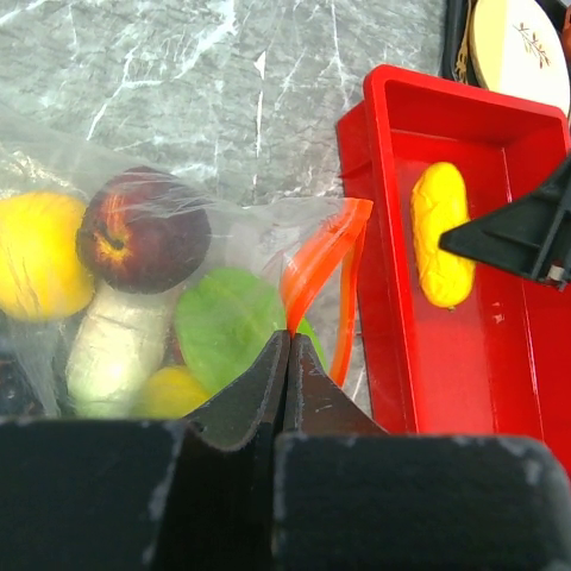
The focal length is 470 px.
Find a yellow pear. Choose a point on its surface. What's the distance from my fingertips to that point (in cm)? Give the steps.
Where the fingertips would meet: pixel (293, 344), depth: about 14.9 cm
Yellow pear: pixel (13, 244), depth: about 24.6 cm
Forward = object depth - fingertip depth = 24.6 - 14.9 = 9.7 cm
Right of the fingertips: about -15.4 cm
Down from the fingertips: about -4.1 cm
Straight-line distance = sqrt(forward^2 + right^2 + down^2) = sqrt(9.7^2 + (-15.4)^2 + (-4.1)^2) = 18.7 cm
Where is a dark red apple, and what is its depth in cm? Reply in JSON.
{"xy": [143, 237], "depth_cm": 27.4}
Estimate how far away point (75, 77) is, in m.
0.321
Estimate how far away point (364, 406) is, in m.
0.426
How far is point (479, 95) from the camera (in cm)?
43.7
